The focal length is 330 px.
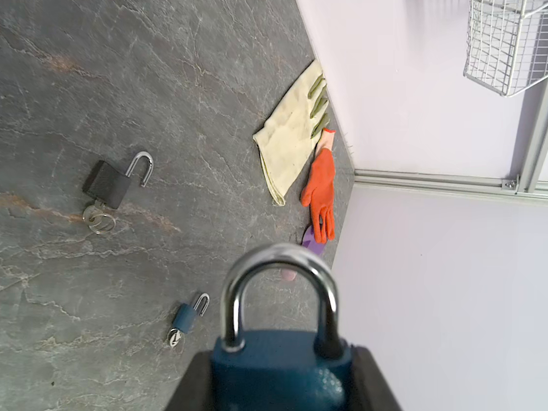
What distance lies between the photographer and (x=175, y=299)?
1.229ft

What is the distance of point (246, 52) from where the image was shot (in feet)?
1.419

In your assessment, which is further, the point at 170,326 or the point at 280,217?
the point at 280,217

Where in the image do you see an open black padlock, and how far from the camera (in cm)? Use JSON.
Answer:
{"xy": [110, 183], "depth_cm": 27.8}

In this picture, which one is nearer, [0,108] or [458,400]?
[0,108]

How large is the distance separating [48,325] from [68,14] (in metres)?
0.223

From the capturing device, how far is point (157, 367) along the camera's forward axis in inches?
14.34

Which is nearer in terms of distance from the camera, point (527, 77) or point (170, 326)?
point (170, 326)

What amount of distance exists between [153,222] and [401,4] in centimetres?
49.7

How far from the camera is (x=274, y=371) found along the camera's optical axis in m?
0.085

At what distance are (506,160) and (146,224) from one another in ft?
2.553

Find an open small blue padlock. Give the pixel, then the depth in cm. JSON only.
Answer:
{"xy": [190, 316], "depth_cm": 38.7}

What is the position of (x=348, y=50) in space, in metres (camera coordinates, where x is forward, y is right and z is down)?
(0.621, 0.145, -0.282)

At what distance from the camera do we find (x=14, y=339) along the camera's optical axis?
243 millimetres

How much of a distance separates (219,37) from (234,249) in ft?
0.840

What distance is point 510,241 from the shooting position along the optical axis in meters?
0.749

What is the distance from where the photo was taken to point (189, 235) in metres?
0.381

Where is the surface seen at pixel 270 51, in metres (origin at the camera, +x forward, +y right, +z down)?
(0.481, -0.006, -0.217)

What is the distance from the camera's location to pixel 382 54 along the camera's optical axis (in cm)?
60.8
